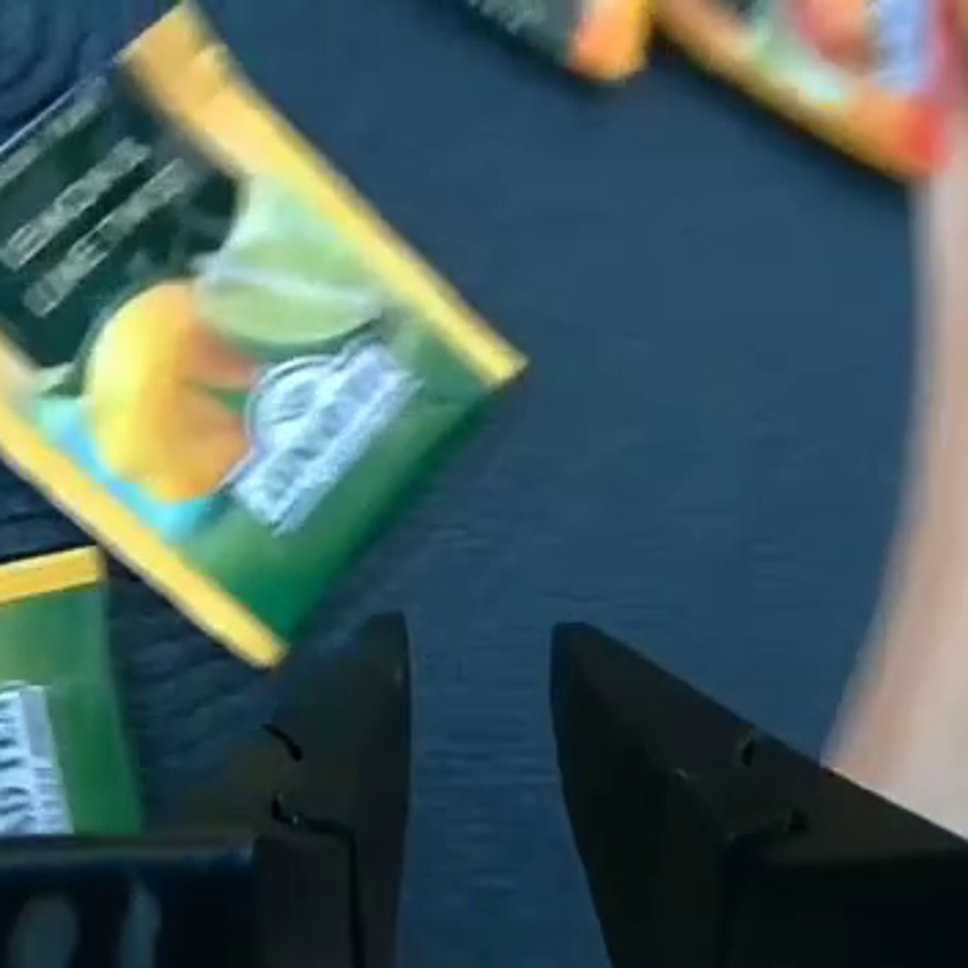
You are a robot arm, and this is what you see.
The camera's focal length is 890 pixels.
> What three-part shift, in the hand's frame, reaches the yellow tea sachet at pixel (837, 58)? Roughly is fine. Write numbers in words.
right: eight centimetres, up: eight centimetres, forward: twelve centimetres
> If I want the fingers aimed exactly at the yellow-and-green lemon-lime tea sachet at pixel (149, 300), how do I shift them without going forward? Roughly is fine. Write numbers in words.
left: five centimetres, up: four centimetres
> Teleop check — nudging the hand 2 centimetres forward, would it still be short of the yellow-and-green lemon-lime tea sachet at pixel (149, 300)? Answer yes or no.
yes
